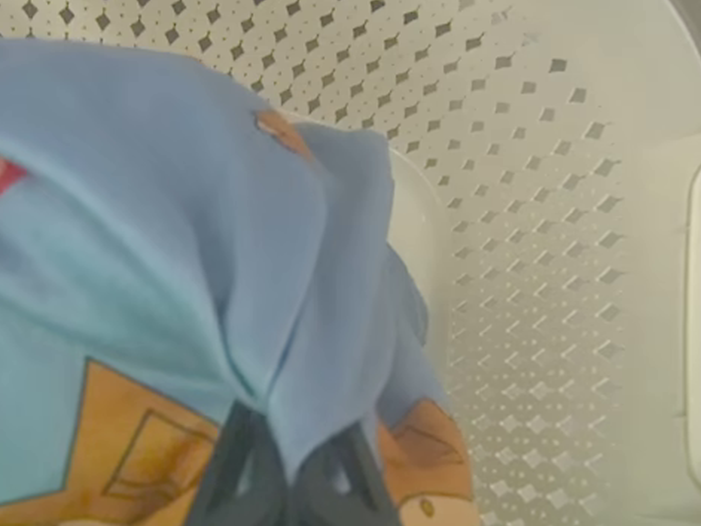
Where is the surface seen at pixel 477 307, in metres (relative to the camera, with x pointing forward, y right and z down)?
(0.254, 0.043, 0.016)

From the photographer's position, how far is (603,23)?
201 mm

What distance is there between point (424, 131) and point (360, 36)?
4.3 cm

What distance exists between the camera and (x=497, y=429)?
0.783 ft

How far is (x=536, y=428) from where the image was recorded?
0.225m

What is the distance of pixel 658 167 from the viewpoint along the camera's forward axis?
20.0 cm

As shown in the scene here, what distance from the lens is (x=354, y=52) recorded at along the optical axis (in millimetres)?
245

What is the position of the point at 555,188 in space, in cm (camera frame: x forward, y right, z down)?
(22.6, 6.3, -2.2)

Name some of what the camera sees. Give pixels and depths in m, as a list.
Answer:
- basket [552,45]: 0.213 m

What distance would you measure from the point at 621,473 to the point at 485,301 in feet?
0.241

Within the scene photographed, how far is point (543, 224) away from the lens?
0.231m

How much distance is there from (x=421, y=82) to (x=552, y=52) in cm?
4.8

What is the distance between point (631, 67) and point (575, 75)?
0.016m

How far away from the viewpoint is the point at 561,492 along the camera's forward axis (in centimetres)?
21.0

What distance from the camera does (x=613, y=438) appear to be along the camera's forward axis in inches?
7.96
